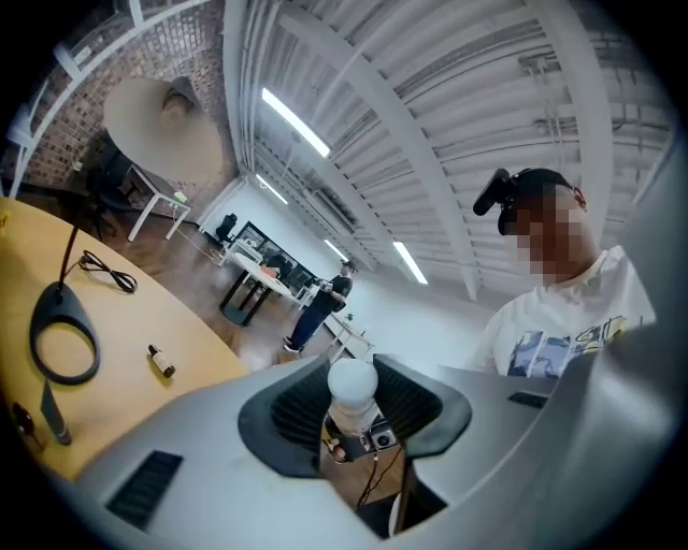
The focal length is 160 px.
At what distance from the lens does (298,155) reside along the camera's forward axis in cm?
302.7

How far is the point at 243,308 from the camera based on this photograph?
2.408 meters

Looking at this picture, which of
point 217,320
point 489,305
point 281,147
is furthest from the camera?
point 281,147

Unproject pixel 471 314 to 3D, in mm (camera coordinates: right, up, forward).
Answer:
(2674, -961, 2950)

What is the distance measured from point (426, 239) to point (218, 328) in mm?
3705

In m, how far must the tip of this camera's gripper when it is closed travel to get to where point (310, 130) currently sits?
2.230

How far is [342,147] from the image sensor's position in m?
2.289

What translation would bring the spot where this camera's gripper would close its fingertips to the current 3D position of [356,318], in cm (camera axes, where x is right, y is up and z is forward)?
(26.5, -149.3, 491.3)

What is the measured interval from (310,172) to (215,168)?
2515 millimetres

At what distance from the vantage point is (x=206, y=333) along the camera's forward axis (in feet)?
1.377

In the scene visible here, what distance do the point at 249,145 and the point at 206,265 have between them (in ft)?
9.592

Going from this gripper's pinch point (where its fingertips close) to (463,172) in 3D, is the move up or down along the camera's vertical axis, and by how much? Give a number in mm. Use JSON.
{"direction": "up", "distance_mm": 1259}

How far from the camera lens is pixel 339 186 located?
9.425 feet

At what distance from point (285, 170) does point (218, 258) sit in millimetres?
2888

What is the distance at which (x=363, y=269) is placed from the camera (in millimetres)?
5901

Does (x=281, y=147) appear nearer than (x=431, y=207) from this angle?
No

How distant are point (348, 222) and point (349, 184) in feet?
4.199

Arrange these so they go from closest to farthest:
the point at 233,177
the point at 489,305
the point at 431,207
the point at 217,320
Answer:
the point at 217,320 → the point at 431,207 → the point at 489,305 → the point at 233,177

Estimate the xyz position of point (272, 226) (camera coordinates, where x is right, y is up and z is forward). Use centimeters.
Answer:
(-261.6, 153.1, 524.0)

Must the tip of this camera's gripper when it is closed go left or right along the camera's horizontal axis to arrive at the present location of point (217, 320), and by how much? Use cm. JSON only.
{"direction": "left", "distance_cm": 164.1}

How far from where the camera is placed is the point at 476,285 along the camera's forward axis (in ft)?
9.635

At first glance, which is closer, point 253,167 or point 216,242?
point 253,167

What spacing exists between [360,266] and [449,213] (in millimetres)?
4058

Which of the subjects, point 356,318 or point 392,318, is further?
point 356,318

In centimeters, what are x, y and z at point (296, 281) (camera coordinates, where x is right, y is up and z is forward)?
(-191.5, -44.5, 584.4)

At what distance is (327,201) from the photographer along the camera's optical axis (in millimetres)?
3742

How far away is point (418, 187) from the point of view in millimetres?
2161
